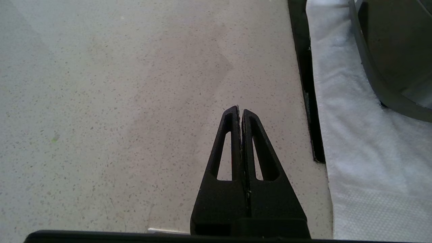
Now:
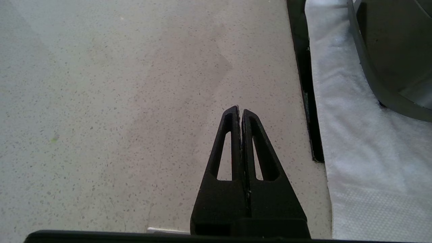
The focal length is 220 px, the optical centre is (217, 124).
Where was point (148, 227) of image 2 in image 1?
[149, 228]
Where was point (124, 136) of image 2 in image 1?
[124, 137]
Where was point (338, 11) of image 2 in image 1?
[339, 11]
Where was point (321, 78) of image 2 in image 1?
[322, 78]
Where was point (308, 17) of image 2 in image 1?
[310, 16]
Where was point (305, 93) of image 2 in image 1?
[306, 94]
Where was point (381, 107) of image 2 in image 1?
[383, 108]
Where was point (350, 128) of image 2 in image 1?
[352, 128]
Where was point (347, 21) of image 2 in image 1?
[348, 21]
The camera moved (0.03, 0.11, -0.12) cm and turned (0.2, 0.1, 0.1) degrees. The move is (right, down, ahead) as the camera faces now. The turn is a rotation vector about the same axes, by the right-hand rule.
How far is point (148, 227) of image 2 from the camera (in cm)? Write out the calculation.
Match in image 1: (149, 228)
Lens distortion: small
With the camera's turn undone = (149, 228) rotated by (-0.2, -0.1, -0.1) degrees = (149, 229)
Parallax in y = 229 - 227 = 2 px, too small to triangulate
Depth by eye ~ 24.7 cm
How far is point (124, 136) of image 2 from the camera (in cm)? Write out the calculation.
Match in image 1: (124, 137)
Lens distortion: small
With the camera's turn undone = (124, 137) rotated by (-0.2, -0.1, -0.1) degrees = (124, 138)
Parallax in y = 138 - 136 = 2 px, too small to triangulate
Depth by eye ~ 29.9 cm
